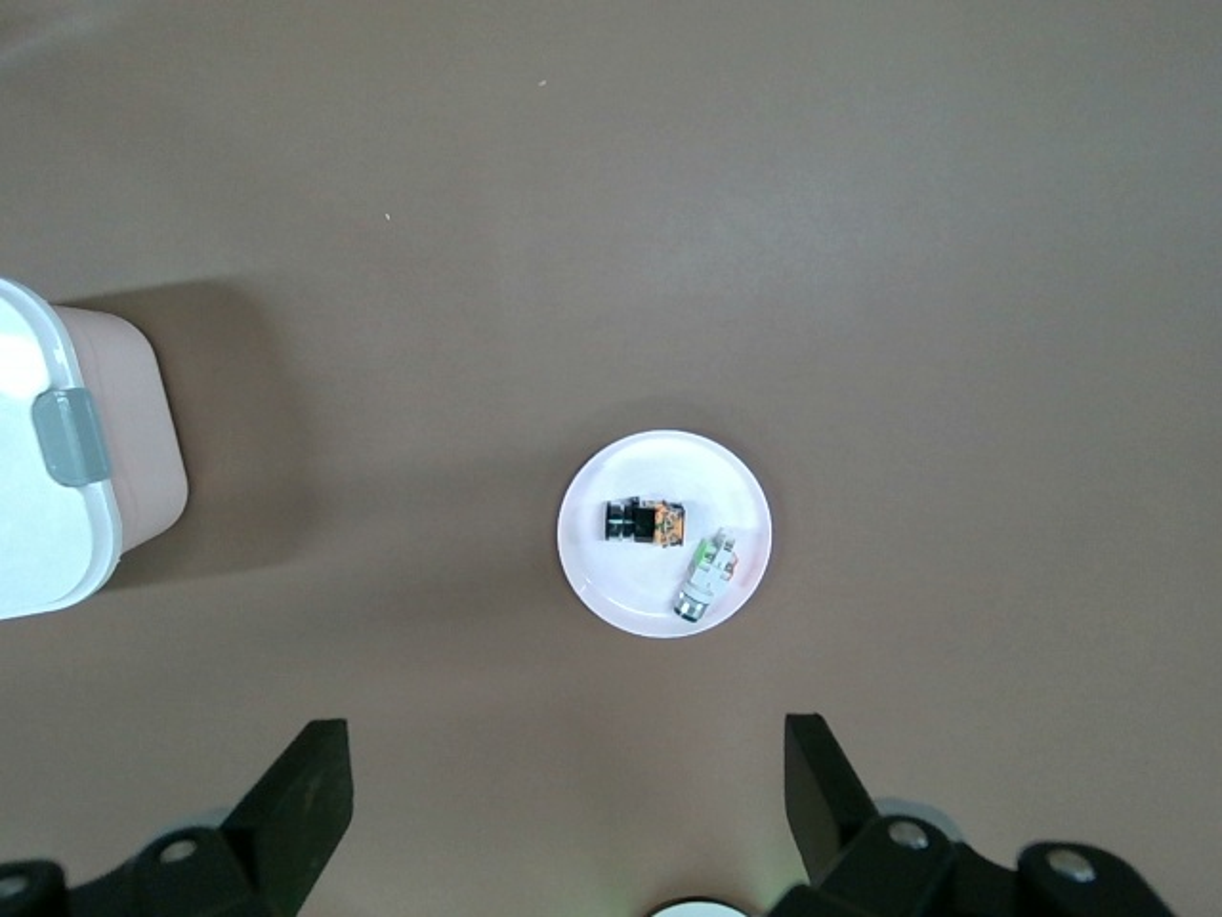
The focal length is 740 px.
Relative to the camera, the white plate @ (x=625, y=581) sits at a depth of 0.660 m.
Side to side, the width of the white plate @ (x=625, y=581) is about 0.184 m.
